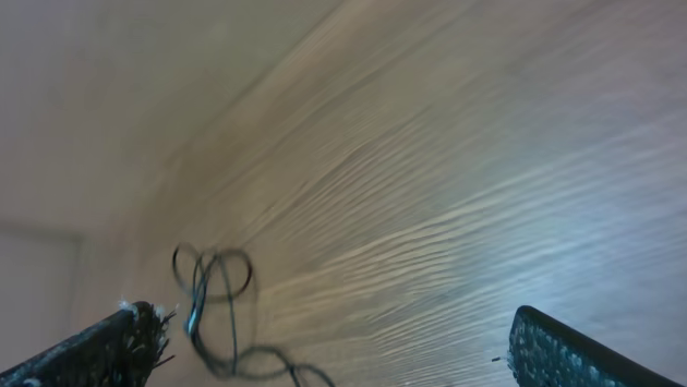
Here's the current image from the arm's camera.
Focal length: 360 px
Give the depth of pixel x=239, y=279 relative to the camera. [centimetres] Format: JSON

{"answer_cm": 52.4}

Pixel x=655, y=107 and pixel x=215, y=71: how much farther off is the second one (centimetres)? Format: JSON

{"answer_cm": 35.0}

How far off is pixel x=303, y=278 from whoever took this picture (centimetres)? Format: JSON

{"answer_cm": 44.4}

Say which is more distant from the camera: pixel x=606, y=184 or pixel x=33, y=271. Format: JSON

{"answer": "pixel x=33, y=271"}

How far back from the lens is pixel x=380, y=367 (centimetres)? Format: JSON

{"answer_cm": 35.1}

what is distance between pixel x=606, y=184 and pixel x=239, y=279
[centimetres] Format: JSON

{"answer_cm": 45.8}

